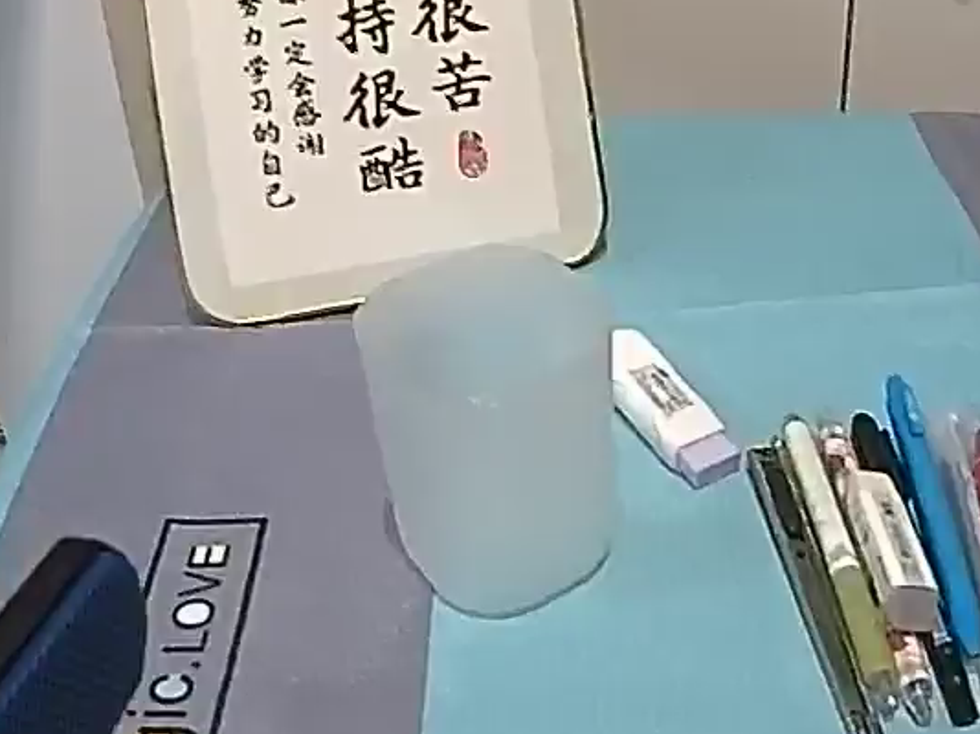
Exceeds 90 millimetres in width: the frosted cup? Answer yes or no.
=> No.
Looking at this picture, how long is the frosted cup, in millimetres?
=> 113 millimetres.
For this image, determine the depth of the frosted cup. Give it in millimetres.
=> 349 millimetres.
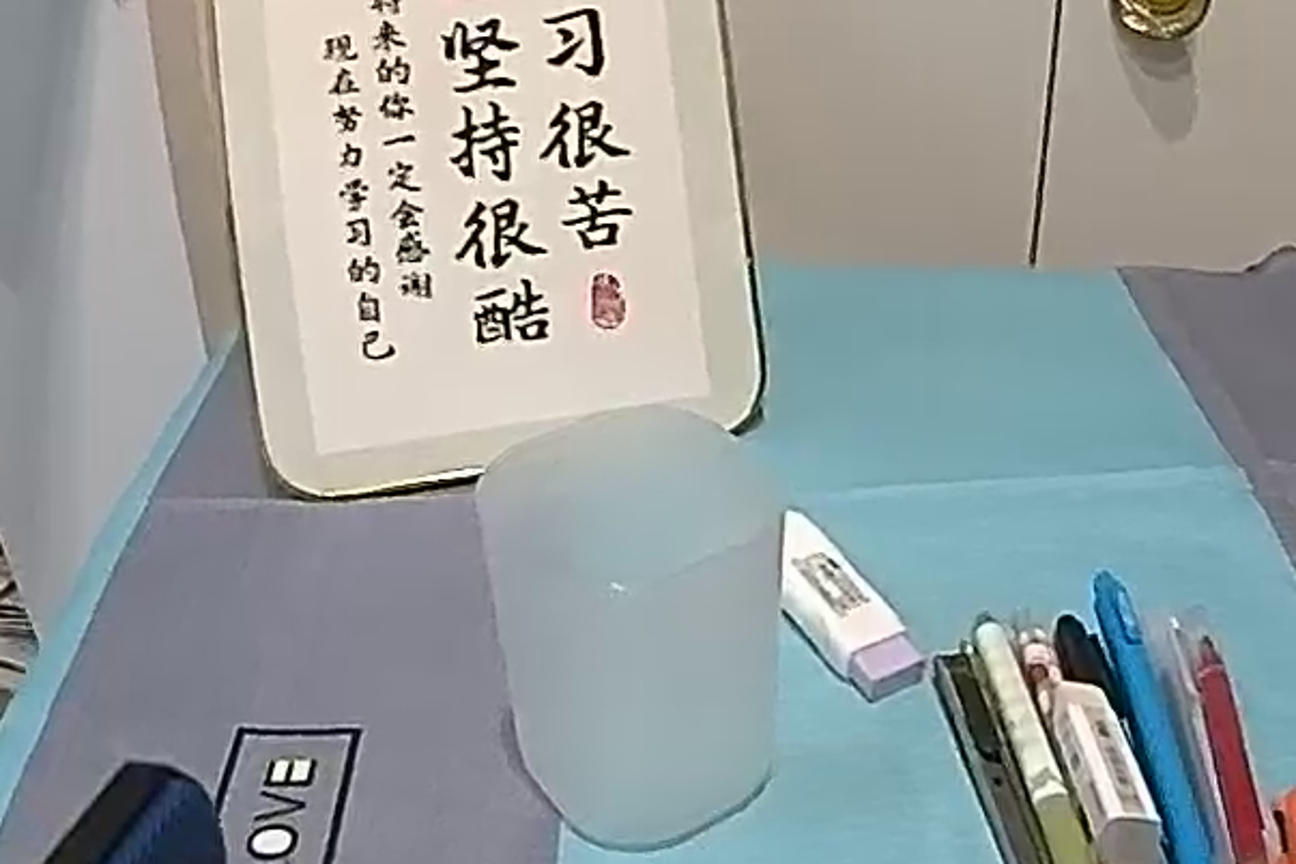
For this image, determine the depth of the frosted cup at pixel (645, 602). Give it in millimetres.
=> 293 millimetres.
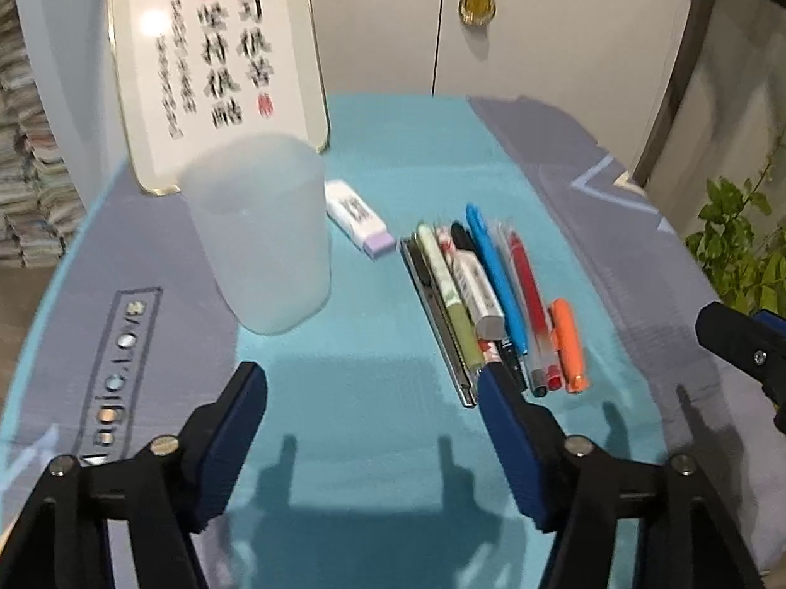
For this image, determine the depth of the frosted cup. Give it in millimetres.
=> 210 millimetres.
